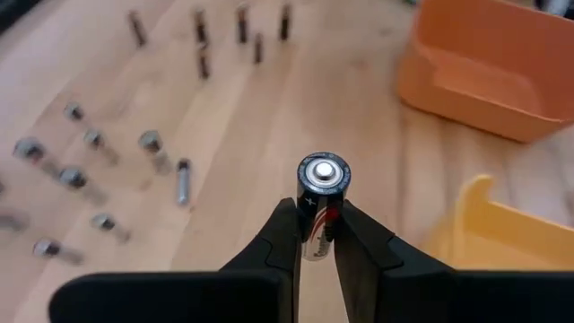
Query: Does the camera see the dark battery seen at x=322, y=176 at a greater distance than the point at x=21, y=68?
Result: Nope
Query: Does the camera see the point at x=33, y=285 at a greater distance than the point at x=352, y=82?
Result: Nope
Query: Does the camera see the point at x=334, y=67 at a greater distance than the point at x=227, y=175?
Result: Yep
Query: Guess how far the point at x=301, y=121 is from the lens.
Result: ~323 millimeters
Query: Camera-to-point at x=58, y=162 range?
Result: ~269 millimeters
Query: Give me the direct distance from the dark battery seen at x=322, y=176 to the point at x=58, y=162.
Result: ~294 millimeters
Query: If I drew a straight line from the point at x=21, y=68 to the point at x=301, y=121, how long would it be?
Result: ~316 millimeters
